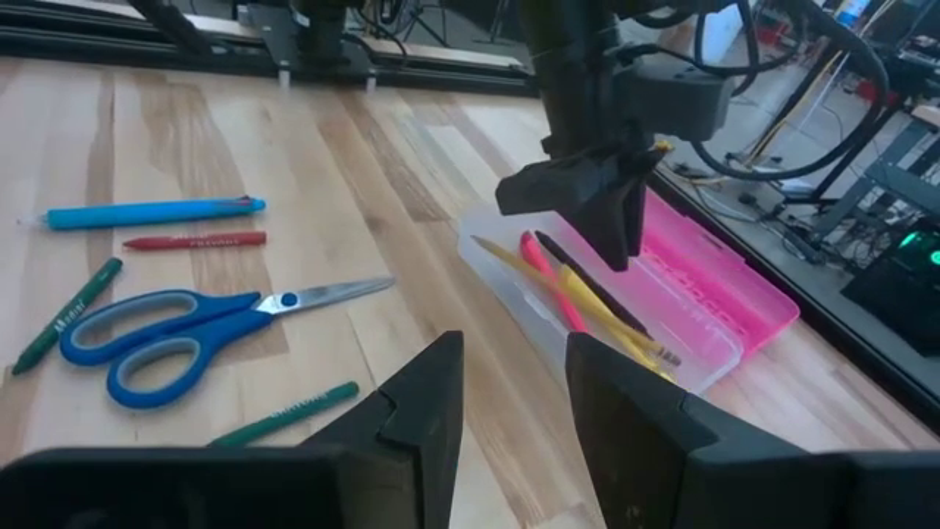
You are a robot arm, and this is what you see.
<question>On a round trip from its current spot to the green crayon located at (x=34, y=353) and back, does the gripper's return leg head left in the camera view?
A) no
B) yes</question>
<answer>A) no</answer>
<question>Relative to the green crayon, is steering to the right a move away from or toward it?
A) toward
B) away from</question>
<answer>B) away from</answer>
